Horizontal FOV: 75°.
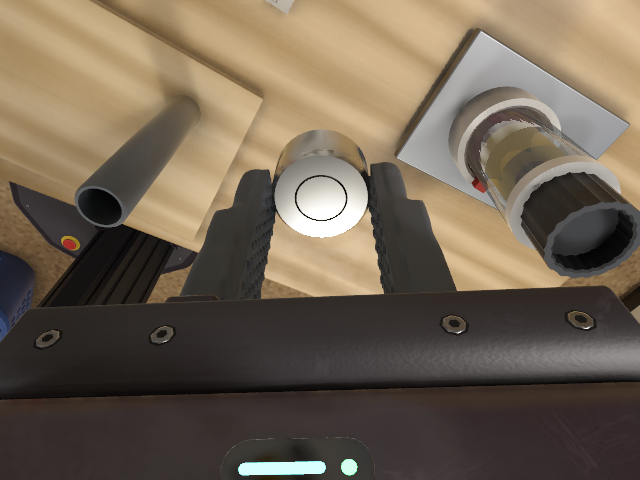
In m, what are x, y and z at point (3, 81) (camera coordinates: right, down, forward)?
(-0.243, -0.122, 0.322)

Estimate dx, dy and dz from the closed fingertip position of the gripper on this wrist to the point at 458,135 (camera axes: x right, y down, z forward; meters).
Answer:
(0.103, -0.058, 0.151)

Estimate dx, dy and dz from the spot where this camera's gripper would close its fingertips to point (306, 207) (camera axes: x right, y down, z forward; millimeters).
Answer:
(-6, 7, -3)

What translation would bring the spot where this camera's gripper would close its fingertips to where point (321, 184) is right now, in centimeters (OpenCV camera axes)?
(0.0, -0.1, -0.9)

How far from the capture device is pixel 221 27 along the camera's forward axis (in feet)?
1.002

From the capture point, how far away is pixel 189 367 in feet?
0.220

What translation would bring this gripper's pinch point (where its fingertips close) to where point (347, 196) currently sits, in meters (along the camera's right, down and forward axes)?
(0.010, 0.004, -0.006)

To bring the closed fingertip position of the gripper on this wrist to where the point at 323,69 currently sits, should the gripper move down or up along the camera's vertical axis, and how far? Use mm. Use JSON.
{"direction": "up", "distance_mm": 111}

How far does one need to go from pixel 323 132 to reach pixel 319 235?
40mm

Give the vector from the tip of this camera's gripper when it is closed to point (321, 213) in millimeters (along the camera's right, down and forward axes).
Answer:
(0, 10, -2)

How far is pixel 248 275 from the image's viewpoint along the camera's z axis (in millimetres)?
114

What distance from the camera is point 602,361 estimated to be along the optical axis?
63 millimetres

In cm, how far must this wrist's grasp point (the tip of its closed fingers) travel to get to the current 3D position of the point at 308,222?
1.4

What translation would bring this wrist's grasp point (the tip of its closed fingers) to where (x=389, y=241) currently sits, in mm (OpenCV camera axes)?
(18, 20, -48)

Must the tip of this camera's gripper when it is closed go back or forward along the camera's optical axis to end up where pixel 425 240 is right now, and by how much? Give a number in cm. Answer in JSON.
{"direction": "back", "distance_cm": 5.0}

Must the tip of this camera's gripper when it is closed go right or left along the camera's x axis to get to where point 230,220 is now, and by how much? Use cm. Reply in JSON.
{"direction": "left", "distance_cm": 2.8}

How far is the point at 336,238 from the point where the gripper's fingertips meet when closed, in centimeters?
25.0

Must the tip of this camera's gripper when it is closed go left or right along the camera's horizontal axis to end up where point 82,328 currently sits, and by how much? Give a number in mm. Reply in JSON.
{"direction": "left", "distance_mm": 44}

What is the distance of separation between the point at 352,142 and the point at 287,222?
4.0 cm

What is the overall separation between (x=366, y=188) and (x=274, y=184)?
0.034 metres
